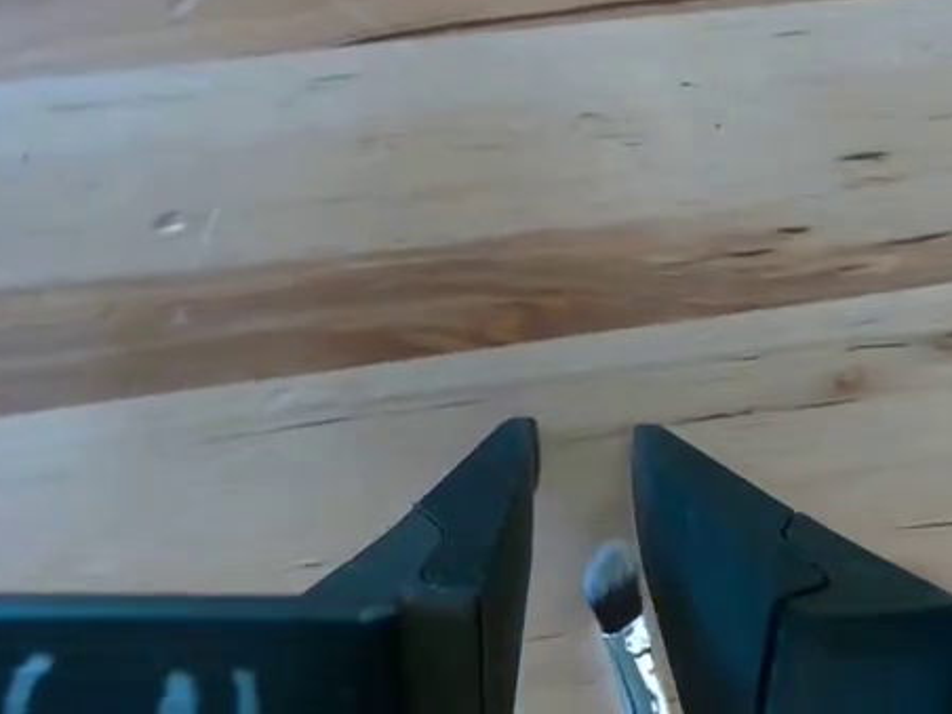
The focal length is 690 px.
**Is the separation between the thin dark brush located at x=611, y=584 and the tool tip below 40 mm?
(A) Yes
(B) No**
A

